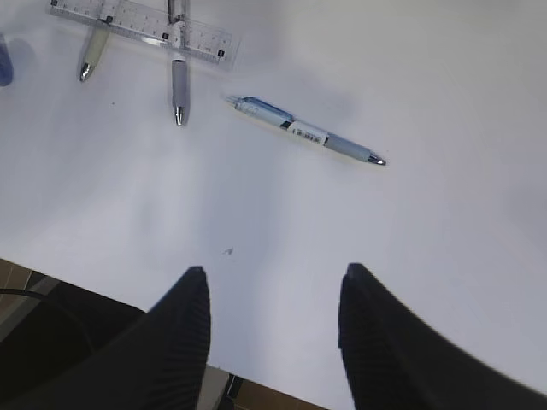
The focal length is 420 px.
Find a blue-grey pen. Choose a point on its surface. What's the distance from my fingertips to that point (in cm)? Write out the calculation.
Where the fingertips would meet: at (271, 276), depth ≈ 12.1 cm
Blue-grey pen: at (251, 106), depth ≈ 35.8 cm
Forward = object depth - fingertip depth = 35.8 - 12.1 = 23.7 cm
Right of the fingertips ≈ -1.9 cm
Down from the fingertips ≈ -9.6 cm
Distance = √(forward² + right² + down²) = √(23.7² + (-1.9)² + (-9.6)²) = 25.6 cm
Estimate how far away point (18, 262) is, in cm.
36.6
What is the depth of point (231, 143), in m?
0.367
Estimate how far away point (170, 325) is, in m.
0.084
